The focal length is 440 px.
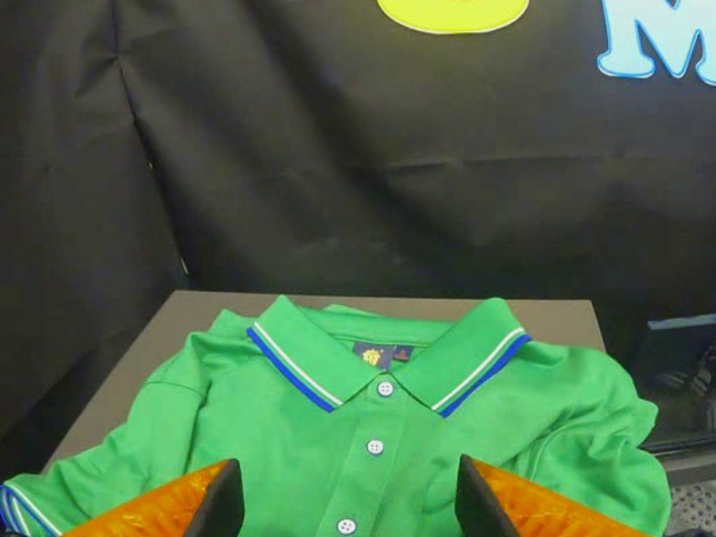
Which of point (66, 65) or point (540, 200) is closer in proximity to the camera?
point (66, 65)

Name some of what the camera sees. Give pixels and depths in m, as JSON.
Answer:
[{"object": "dark board", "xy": [184, 311], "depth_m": 0.387}]

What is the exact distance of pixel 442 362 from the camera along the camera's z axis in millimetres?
251

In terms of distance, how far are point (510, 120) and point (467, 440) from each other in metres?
0.690

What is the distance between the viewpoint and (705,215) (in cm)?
70.7

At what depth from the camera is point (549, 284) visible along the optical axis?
0.865m

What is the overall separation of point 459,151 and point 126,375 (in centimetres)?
67.9

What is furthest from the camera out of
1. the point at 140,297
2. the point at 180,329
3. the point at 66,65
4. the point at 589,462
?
the point at 140,297

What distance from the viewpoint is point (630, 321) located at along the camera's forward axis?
0.872 metres

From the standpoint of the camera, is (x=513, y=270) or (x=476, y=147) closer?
(x=476, y=147)

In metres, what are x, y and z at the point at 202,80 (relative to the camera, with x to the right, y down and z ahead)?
(-0.272, -0.387, 0.684)

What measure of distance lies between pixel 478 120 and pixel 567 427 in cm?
67.1

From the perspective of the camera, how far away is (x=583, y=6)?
0.575 meters

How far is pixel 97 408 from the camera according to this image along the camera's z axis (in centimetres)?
28.5

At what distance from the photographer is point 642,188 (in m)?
0.719

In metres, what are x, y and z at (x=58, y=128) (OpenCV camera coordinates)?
(-0.490, -0.275, 0.572)

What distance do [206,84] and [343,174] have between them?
0.321 metres

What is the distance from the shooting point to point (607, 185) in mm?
737
